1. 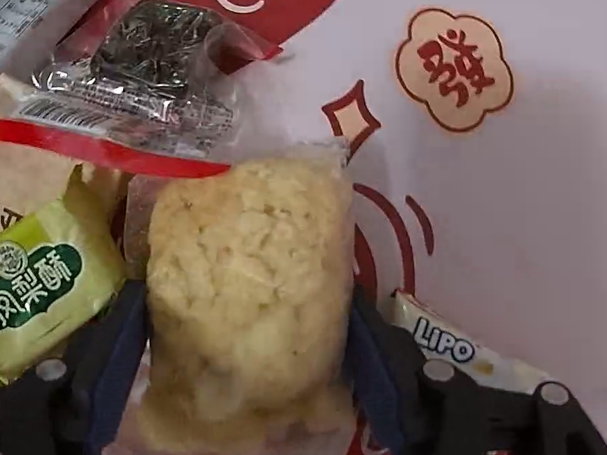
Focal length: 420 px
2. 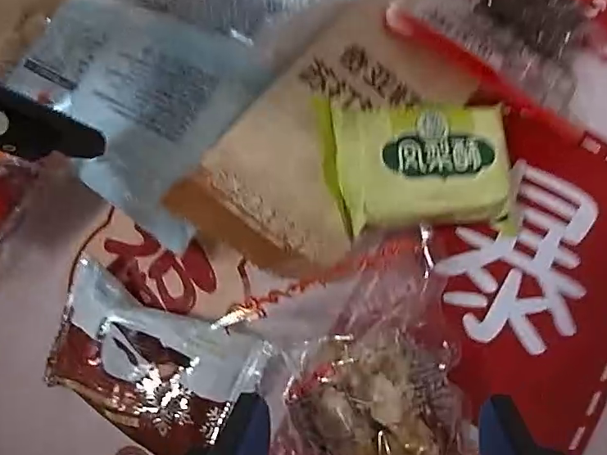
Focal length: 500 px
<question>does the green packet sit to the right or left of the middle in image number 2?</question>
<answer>right</answer>
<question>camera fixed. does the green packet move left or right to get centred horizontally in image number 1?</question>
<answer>right</answer>
